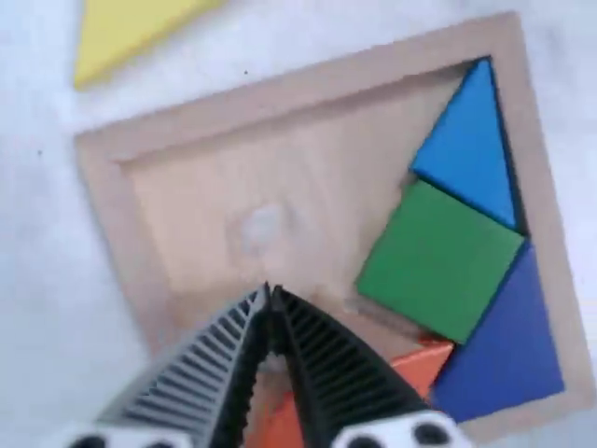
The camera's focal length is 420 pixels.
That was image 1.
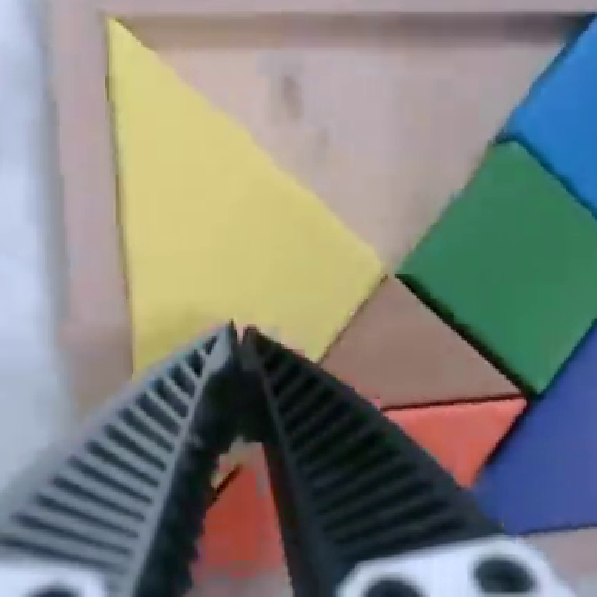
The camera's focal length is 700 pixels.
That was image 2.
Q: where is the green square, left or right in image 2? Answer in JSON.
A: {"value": "right"}
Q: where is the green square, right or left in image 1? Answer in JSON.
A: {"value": "right"}
